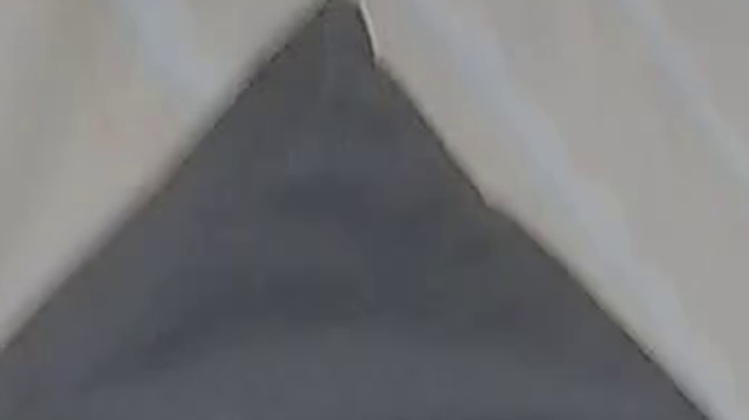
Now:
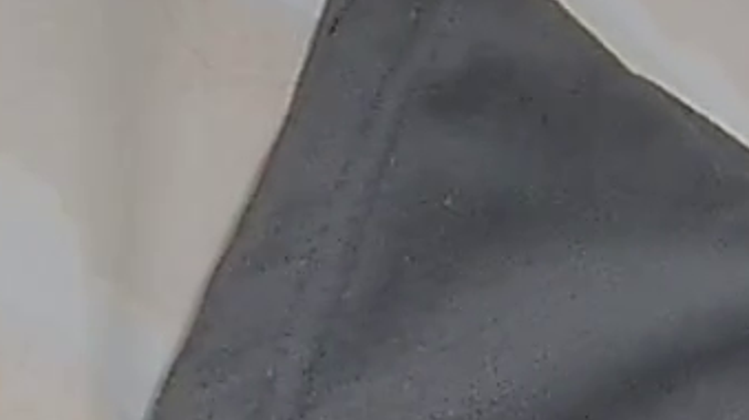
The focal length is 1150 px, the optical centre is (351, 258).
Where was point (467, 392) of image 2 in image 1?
out of view
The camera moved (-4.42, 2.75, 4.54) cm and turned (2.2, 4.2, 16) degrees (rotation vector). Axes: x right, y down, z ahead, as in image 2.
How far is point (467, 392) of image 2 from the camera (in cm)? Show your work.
Match in image 1: out of view, so can't triangulate
Depth ≈ 15.4 cm
